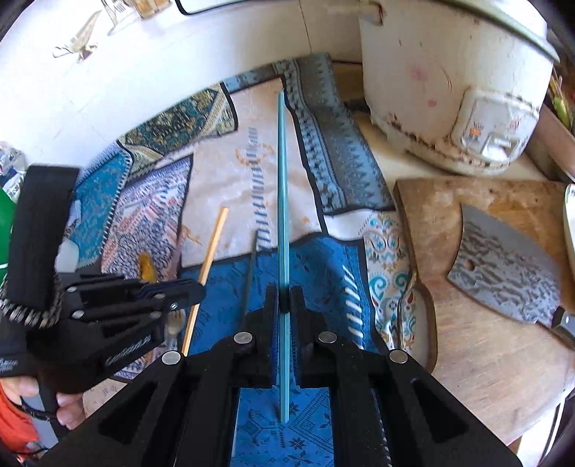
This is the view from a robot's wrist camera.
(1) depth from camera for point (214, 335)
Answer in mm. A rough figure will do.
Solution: 193 mm
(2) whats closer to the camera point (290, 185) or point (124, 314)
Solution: point (124, 314)
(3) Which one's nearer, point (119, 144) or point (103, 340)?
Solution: point (103, 340)
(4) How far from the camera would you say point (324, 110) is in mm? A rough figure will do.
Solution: 284 mm
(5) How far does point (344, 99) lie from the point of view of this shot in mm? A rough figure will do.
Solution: 264 mm
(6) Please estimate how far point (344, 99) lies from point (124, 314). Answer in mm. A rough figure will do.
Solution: 329 mm
